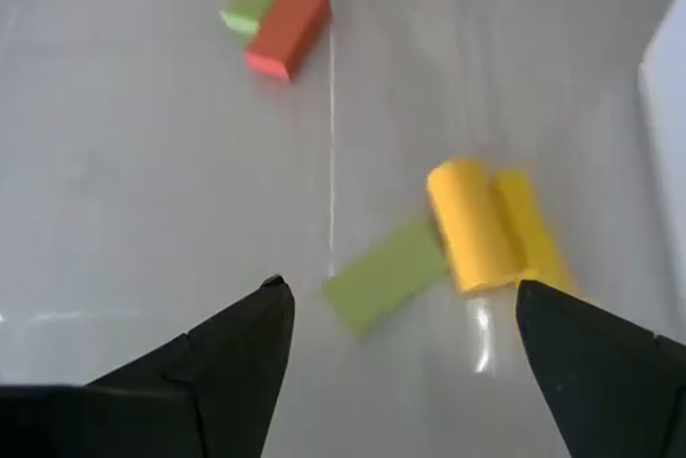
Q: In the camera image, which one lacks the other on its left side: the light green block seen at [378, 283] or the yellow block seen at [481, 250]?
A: the light green block
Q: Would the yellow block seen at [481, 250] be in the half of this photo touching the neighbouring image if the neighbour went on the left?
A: no
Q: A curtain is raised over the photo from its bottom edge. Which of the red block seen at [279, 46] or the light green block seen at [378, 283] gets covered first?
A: the light green block
